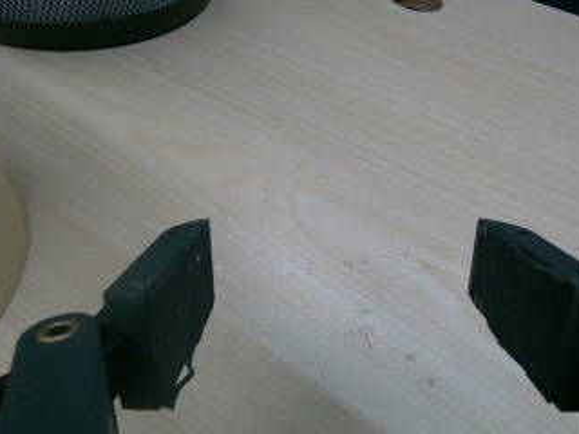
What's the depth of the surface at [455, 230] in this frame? 18.3 centimetres, roughly.
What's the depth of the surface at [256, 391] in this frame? 13.5 centimetres, roughly.
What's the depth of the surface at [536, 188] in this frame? 20.5 centimetres, roughly.
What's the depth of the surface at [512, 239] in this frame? 8.1 centimetres, roughly.
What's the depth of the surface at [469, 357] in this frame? 14.6 centimetres, roughly.
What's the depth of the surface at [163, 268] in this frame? 7.4 centimetres, roughly.
